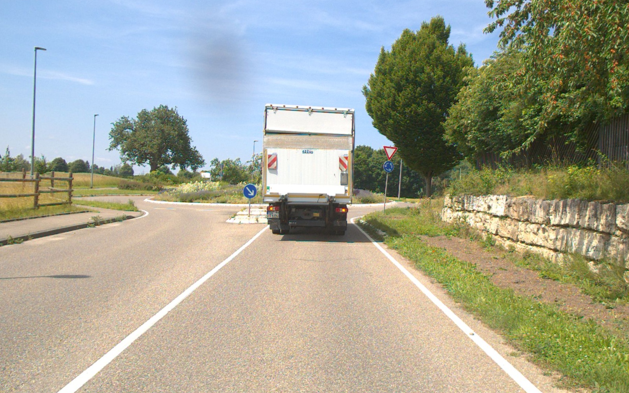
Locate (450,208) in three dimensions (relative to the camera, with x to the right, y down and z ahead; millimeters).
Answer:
(4973, 403, 21608)

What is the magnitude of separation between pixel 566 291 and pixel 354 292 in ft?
11.4

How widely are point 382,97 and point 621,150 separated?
20057 mm

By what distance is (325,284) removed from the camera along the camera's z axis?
9.38m

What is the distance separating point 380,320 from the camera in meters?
6.83

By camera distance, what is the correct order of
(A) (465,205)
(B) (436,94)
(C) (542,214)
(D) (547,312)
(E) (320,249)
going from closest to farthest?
(D) (547,312) → (C) (542,214) → (E) (320,249) → (A) (465,205) → (B) (436,94)

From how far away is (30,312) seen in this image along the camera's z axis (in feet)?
22.5

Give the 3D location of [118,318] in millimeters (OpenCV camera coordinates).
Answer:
(-2181, 1293, 6708)

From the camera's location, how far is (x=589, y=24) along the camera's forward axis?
305 inches

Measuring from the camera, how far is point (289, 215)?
55.5ft

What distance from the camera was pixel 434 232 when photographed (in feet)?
61.9

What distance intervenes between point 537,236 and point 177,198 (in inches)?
1436

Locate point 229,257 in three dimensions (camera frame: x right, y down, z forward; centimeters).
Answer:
(-179, 122, 1257)

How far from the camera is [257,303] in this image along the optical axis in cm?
765

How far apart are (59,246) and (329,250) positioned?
20.6 feet

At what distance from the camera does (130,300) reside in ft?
25.2

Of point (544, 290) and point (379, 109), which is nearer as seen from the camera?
point (544, 290)

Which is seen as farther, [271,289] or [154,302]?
[271,289]

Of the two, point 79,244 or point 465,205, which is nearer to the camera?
point 79,244

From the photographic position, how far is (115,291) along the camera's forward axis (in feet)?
27.4

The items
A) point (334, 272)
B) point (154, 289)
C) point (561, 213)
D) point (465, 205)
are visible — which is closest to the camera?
point (154, 289)

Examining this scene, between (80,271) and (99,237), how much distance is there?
259 inches

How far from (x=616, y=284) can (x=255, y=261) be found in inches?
257
